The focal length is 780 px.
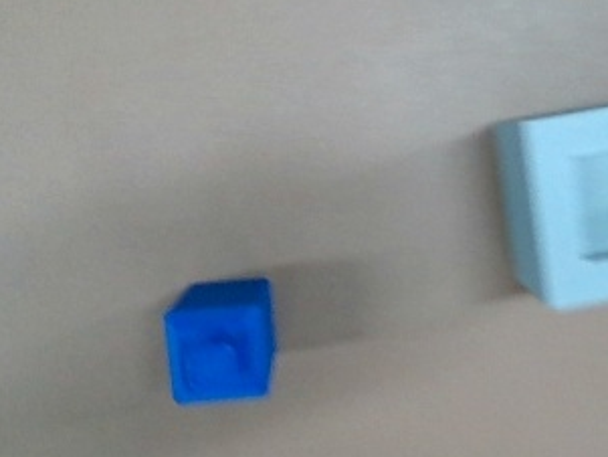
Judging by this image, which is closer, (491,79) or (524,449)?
(491,79)

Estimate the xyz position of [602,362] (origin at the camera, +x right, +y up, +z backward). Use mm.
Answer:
(177, -80, -441)

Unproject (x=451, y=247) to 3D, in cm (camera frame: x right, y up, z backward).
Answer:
(8.4, -1.1, -43.7)

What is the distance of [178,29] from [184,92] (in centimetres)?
3.3

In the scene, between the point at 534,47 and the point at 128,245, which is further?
the point at 128,245

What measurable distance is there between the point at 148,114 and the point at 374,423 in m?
0.216

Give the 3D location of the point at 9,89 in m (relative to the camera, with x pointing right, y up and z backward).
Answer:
(-0.155, 0.073, -0.437)

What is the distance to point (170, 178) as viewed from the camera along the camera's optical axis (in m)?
0.440

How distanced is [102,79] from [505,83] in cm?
21.8

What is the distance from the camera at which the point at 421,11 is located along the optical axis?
418mm

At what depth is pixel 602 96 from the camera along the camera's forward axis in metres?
0.418

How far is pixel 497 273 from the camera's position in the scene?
17.21 inches

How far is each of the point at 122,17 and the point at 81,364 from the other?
194 mm

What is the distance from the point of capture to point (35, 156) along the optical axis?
1.450 feet

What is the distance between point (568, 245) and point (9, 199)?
29.8 centimetres

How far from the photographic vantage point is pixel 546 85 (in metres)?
0.420

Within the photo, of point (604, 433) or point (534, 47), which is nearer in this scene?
point (534, 47)

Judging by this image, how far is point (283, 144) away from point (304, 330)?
10.6 cm

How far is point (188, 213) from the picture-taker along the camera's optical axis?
44.2 cm

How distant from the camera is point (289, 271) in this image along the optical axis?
44.4 centimetres

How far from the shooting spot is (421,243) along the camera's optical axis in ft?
1.435
